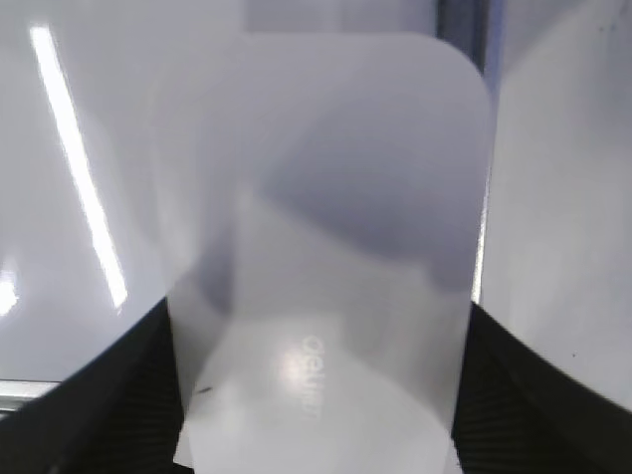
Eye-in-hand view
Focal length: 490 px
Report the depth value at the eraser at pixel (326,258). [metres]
0.091
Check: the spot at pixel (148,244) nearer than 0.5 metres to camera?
Yes
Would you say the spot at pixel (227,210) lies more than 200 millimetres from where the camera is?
No
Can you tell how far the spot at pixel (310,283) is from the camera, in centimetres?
9.3
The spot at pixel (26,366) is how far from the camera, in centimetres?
22.9
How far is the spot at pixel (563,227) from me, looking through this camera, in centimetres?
17.5
